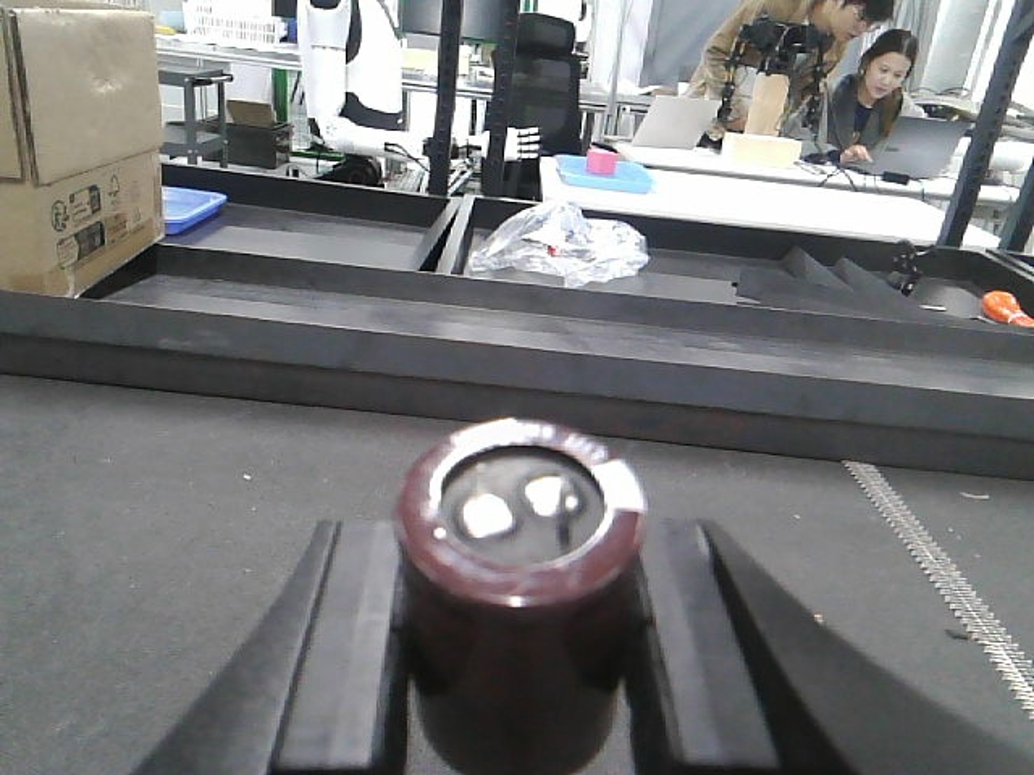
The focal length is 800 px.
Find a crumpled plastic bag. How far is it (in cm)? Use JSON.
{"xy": [558, 242], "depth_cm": 138.6}
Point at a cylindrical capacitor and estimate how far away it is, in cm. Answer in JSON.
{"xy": [521, 551], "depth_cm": 9.5}
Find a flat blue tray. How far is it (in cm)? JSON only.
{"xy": [191, 209], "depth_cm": 155.5}
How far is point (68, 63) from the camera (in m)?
0.689
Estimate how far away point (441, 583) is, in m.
0.092
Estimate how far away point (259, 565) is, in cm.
51.2
